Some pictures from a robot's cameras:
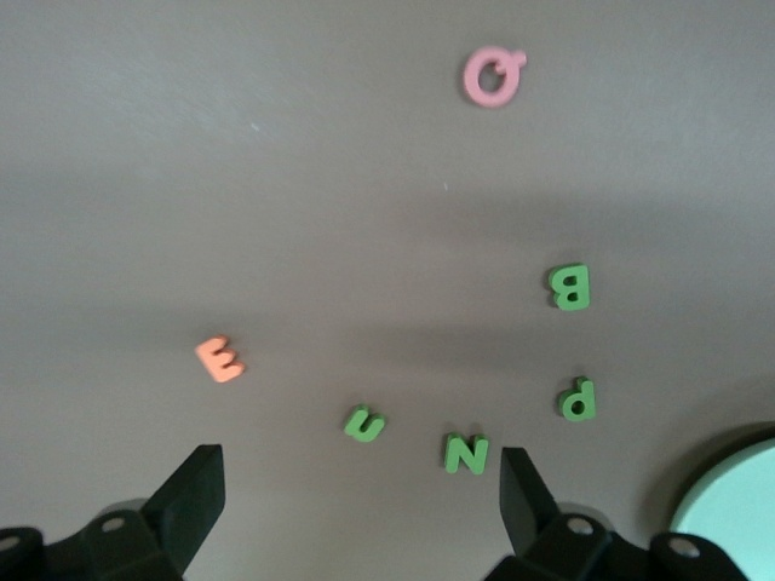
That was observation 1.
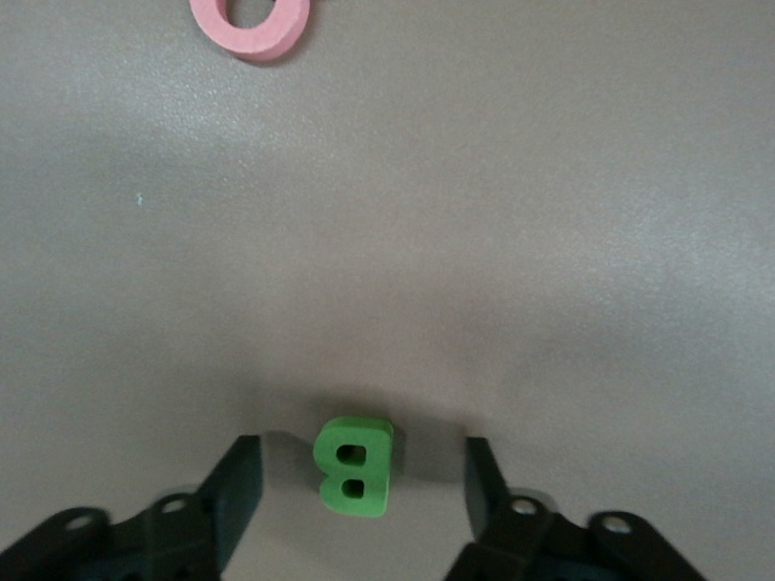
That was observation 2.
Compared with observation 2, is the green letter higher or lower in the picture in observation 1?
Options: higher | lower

higher

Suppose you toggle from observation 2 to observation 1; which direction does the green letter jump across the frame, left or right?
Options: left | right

right

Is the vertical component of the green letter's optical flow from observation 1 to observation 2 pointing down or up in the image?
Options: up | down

down

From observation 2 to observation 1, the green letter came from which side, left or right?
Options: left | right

left

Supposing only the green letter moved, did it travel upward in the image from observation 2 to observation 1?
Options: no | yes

yes

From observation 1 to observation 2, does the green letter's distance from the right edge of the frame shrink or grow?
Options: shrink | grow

grow

